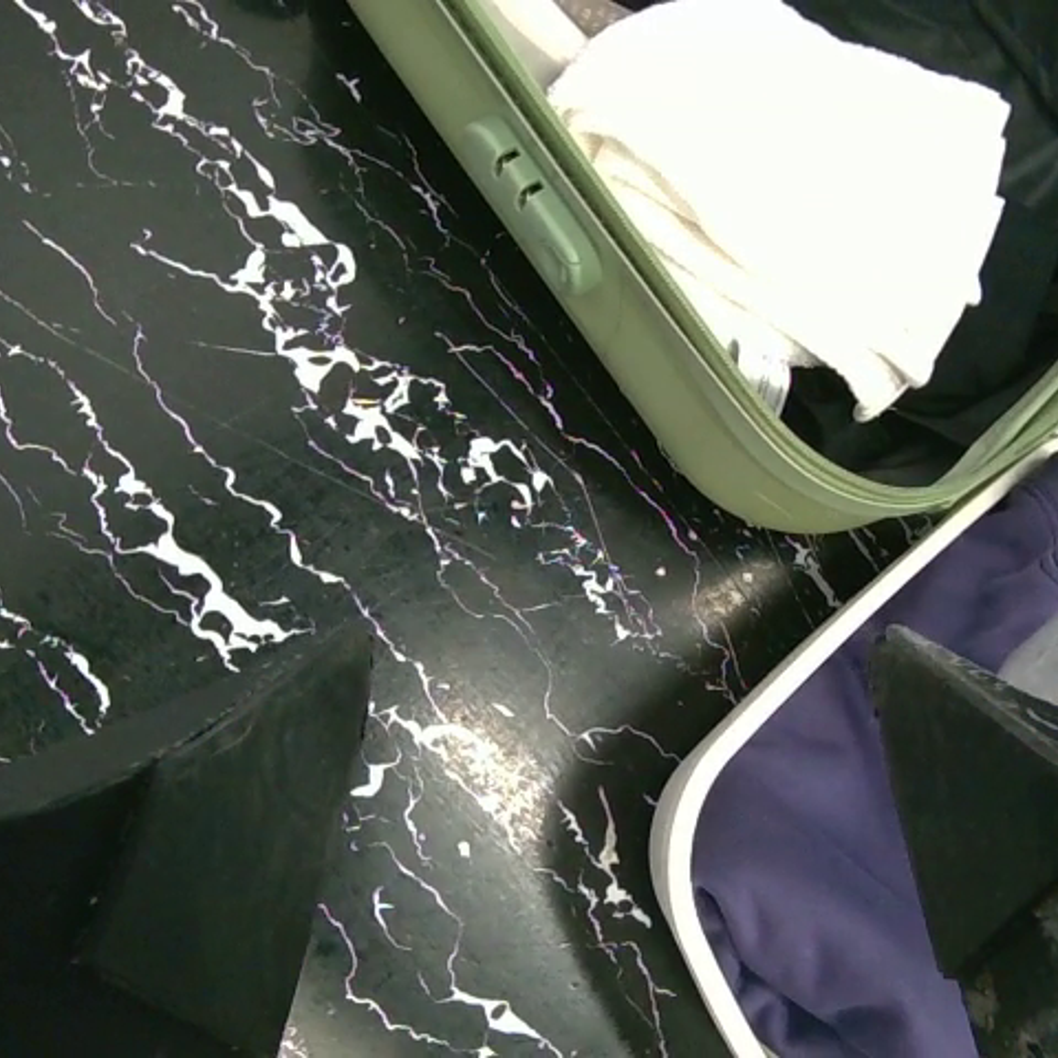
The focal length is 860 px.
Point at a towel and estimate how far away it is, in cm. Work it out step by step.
Location: (805, 175)
Edge pixels: (571, 63), (976, 282)
Size in the image = √((976 - 571)² + (282 - 63)²) = 460 px
Actual size ≈ 22.2 cm
Distance from the camera = focal length · actual size / size in the image = 860 · 22.2 / 460 = 41.5 cm
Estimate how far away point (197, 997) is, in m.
0.091
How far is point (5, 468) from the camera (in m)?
0.326
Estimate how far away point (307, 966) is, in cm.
32.6
